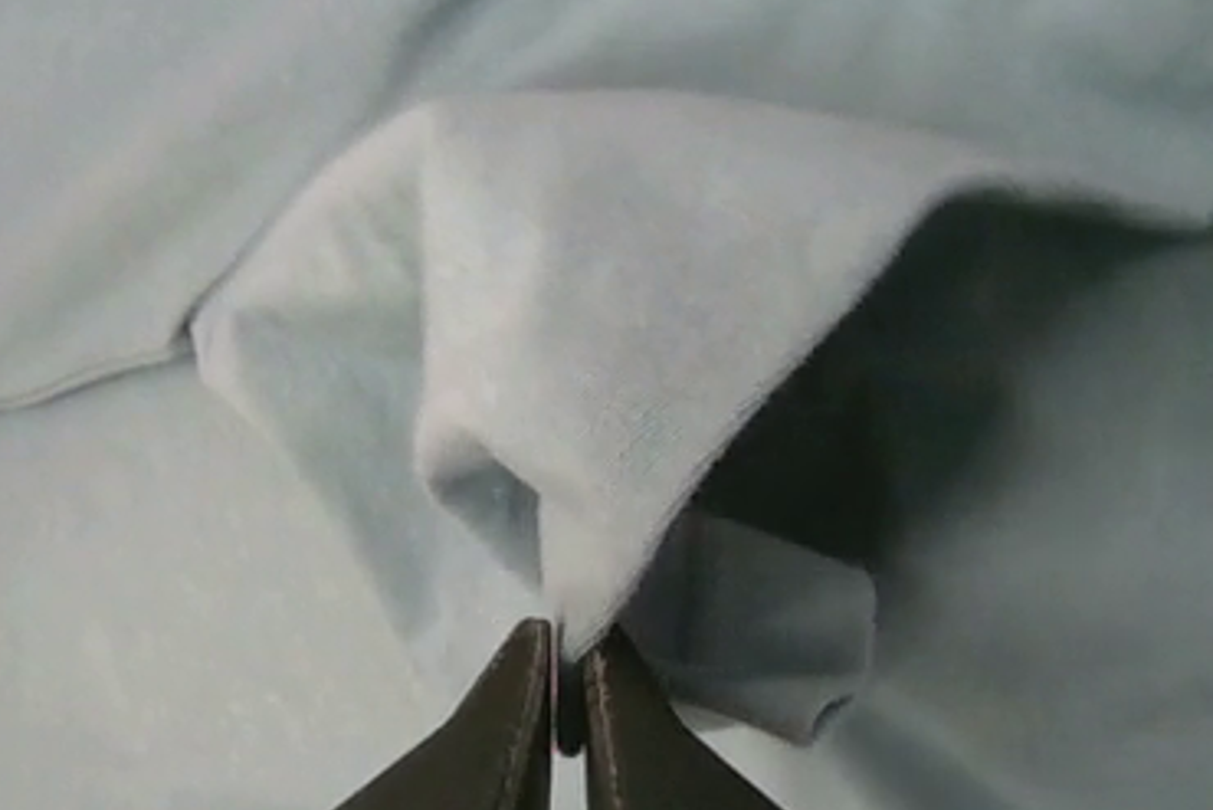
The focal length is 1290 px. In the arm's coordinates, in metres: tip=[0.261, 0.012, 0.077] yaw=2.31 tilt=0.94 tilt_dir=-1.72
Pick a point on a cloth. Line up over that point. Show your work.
Cloth: pixel (319, 218)
Going straight down, the gripper lands at: (686, 602)
Gap right in the picture: about -0.082 m
Gap up in the picture: about 0.049 m
Picture right, in the arm's axes = (cos(yaw), sin(yaw)) = (cos(2.31), sin(2.31)) = (-0.674, 0.739)
Picture up, in the arm's axes = (-sin(yaw), cos(yaw)) = (-0.739, -0.674)
Move = gap right * picture right + gap up * picture up = -0.082 * (-0.674, 0.739) + 0.049 * (-0.739, -0.674) = (0.019, -0.094) m
New position = tip + move = (0.261, 0.012) + (0.019, -0.094) = (0.280, -0.082) m
Length of the move = sqrt(0.019^2 + (-0.094)^2) = 0.096 m
Lined up before moving (within 0.02 m)? 0.096 >= 0.02, so no
